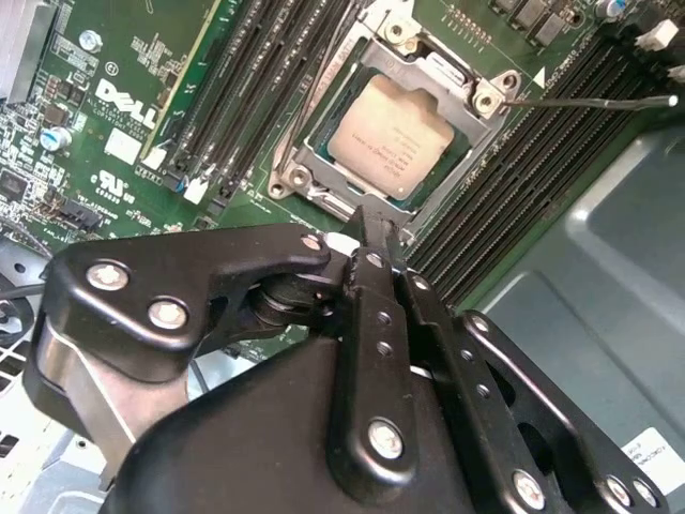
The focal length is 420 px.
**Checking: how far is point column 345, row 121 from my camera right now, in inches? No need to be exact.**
7 inches.

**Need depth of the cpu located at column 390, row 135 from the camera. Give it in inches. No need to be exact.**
7 inches.

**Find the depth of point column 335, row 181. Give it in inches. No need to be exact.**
7 inches.

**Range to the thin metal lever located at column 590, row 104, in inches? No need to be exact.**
5 inches.

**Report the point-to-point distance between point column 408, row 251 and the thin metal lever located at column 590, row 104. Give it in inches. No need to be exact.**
4 inches.

